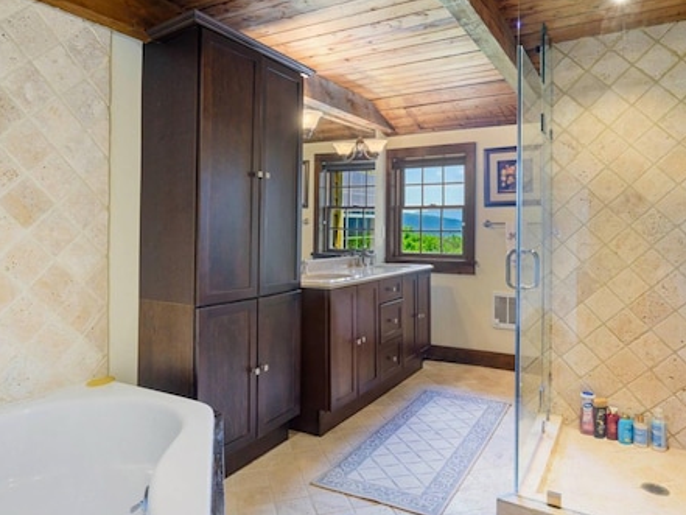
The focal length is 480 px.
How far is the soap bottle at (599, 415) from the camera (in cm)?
260.9
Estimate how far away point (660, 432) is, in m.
2.482
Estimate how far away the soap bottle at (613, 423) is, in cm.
259.0
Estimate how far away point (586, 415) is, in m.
2.643
